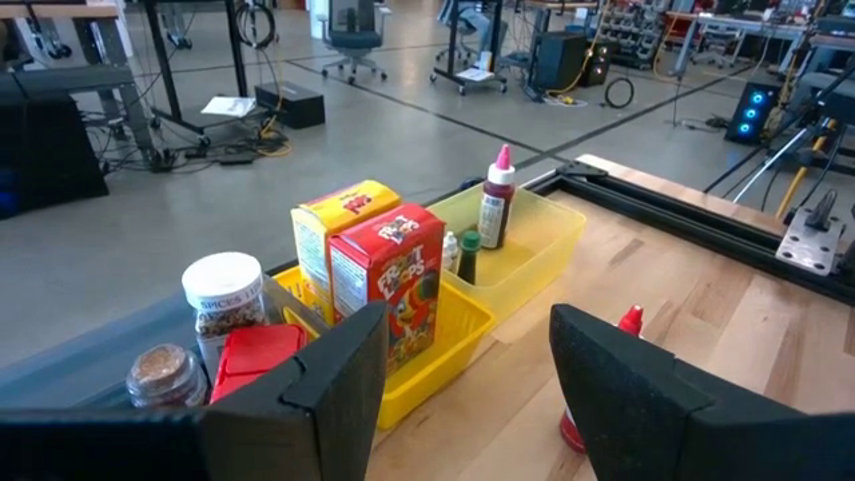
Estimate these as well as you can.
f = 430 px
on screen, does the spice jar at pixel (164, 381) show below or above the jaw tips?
below
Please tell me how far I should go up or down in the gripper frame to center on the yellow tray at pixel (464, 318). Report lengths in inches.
down 4.6
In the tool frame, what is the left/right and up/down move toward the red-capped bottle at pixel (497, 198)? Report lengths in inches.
right 2.3, down 2.3
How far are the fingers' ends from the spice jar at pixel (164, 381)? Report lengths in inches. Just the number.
9.0
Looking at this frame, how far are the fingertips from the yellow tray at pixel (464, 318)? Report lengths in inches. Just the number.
9.3
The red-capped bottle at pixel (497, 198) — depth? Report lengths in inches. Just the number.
18.3
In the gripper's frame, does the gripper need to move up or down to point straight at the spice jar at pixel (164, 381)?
down
